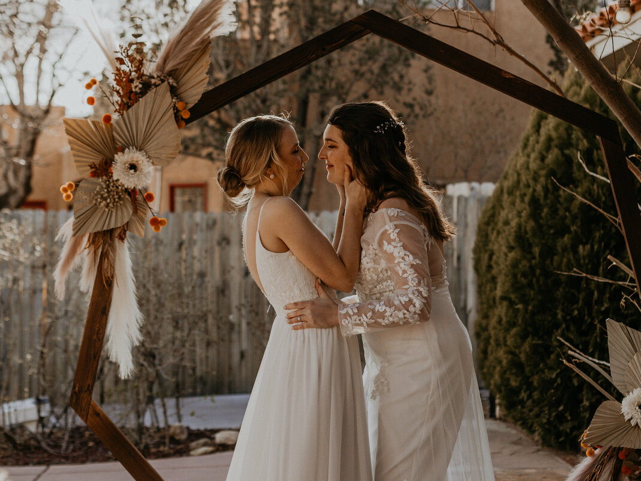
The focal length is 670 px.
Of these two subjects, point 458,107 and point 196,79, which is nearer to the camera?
point 196,79

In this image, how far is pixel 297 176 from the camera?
273 cm

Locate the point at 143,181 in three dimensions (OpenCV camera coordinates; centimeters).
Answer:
(-72, -24, 274)

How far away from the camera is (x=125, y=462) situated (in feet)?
8.90

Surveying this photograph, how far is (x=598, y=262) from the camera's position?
14.4ft

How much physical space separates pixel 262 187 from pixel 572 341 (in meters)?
2.77

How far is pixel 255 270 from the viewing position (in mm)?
2817

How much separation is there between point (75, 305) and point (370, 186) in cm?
400

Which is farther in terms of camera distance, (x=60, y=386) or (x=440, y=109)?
(x=440, y=109)

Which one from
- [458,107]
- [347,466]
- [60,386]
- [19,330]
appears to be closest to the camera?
[347,466]

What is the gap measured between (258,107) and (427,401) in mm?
6924

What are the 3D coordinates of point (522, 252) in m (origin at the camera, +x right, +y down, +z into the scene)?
(1.44, 0.09, 4.81)

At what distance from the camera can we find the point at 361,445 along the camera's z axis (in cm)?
257

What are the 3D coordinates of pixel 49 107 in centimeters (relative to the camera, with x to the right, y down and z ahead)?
(-416, -203, 1033)

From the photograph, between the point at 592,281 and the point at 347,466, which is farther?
the point at 592,281

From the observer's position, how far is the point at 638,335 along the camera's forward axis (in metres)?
2.56

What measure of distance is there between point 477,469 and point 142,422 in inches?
125

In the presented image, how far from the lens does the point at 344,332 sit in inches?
100

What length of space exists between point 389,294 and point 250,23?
711 cm

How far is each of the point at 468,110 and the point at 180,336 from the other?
7152 mm

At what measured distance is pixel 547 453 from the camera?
4615 mm

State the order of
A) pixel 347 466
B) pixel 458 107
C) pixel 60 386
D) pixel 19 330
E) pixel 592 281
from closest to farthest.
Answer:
1. pixel 347 466
2. pixel 592 281
3. pixel 60 386
4. pixel 19 330
5. pixel 458 107

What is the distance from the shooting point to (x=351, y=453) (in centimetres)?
255
